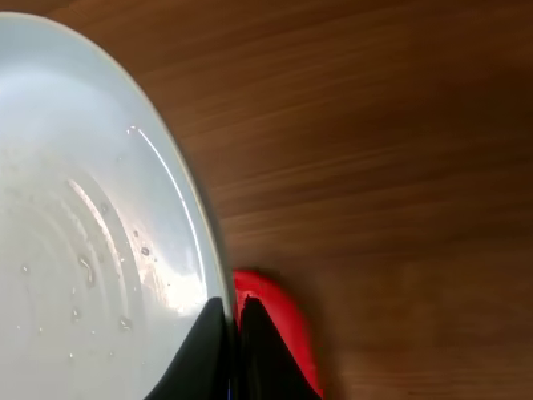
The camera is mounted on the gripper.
How far are the pincers' tips from the plate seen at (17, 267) (millimeters)?
Around 84 mm.
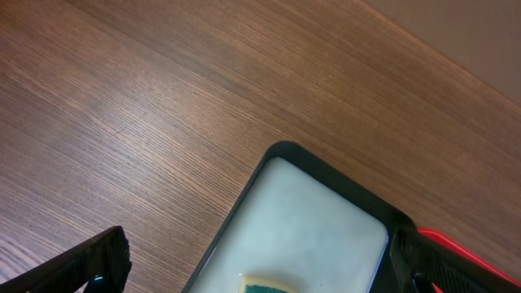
How far are the pincers' tips from the sponge (millimeters)?
Around 193 mm.
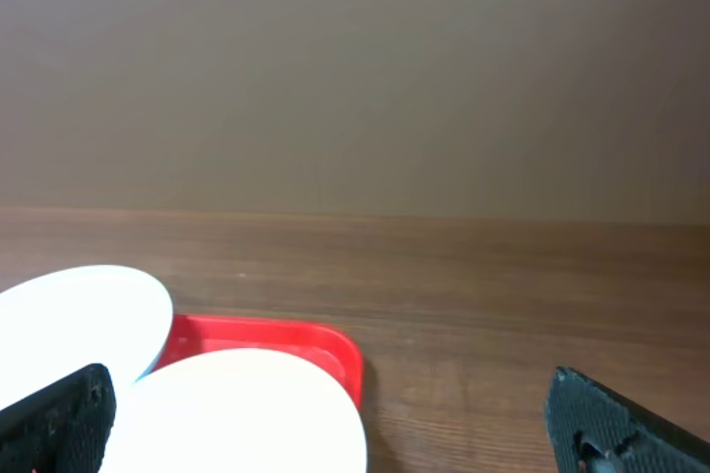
How far are the pincers' tips from the red tray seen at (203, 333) (millimeters)?
Around 326 mm.
